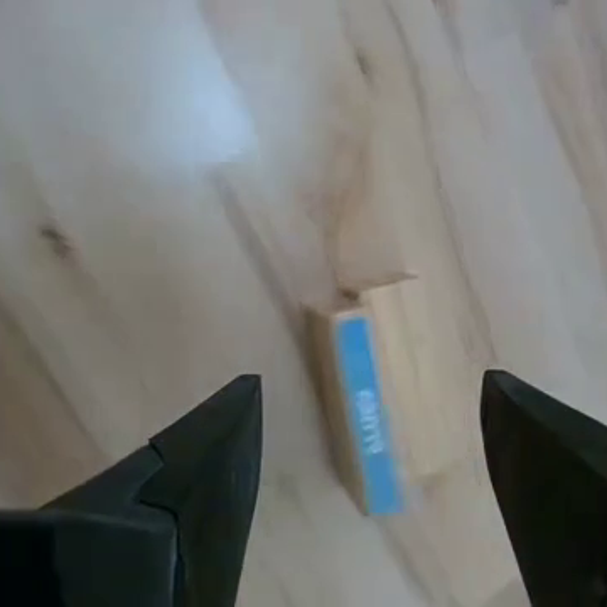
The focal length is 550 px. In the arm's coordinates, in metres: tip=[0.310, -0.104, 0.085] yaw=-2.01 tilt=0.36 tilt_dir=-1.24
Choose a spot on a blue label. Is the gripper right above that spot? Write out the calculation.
Blue label: at (365, 405)
Where the gripper would land: (276, 329)
Error right in the image ≈ 0.027 m
Error up in the image ≈ -0.024 m
Image right, in the arm's axes = (cos(yaw), sin(yaw)) = (cos(-2.01), sin(-2.01)) = (-0.425, -0.905)
Image up, in the arm's axes = (-sin(yaw), cos(yaw)) = (0.905, -0.425)
Move = error right × image right + error up × image up = 0.027 × (-0.425, -0.905) + (-0.024) × (0.905, -0.425) = (-0.033, -0.014) m
Target = tip + move = (0.310, -0.104) + (-0.033, -0.014) = (0.277, -0.118) m
Distance to move = √((-0.033)² + (-0.014)²) = 0.036 m
Lined up (within 0.02 m)? 0.036 ≥ 0.02, so no
